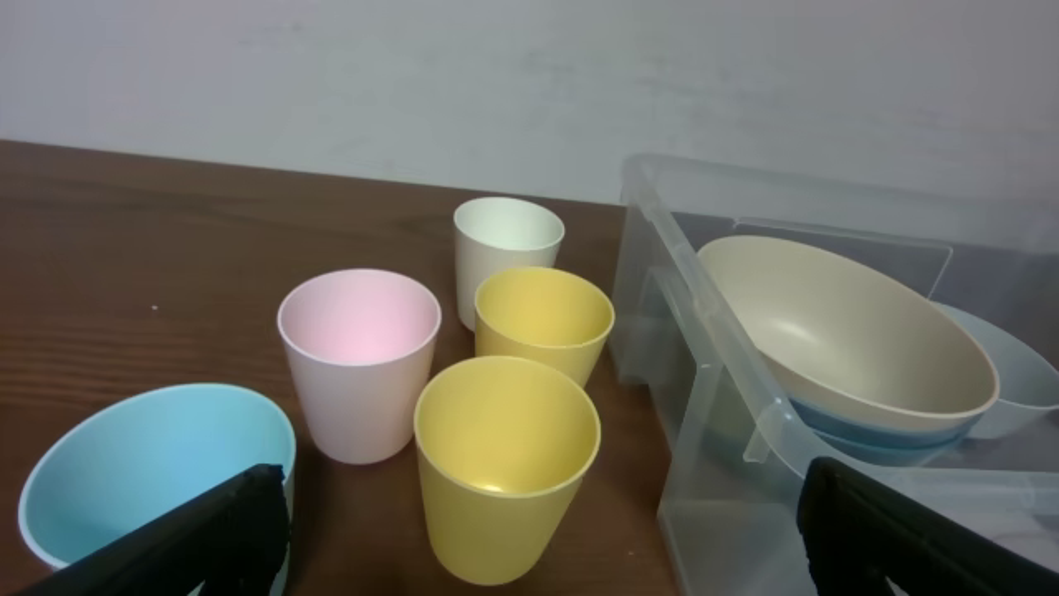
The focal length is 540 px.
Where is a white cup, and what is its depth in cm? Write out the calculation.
Position in the image: (508, 230)
Edge pixels: (457, 264), (553, 261)
Span in the image = √((553 − 457)² + (264 − 261)²) = 96 px
Actual span ≈ 6.4 cm
Distance = focal length × actual span / span in the image = 540 × 6.4 / 96 = 36.0 cm
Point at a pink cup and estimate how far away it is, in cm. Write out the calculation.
Position in the image: (358, 317)
Edge pixels: (359, 270), (359, 462)
Span in the image = 462 − 270 = 192 px
Actual span ≈ 10.0 cm
Distance = focal length × actual span / span in the image = 540 × 10.0 / 192 = 28.1 cm
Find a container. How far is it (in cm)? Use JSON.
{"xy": [968, 249], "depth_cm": 42.2}
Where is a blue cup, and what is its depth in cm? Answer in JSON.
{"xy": [182, 436], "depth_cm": 20.9}
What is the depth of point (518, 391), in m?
0.252
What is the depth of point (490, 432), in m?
0.263
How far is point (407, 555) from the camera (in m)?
0.248
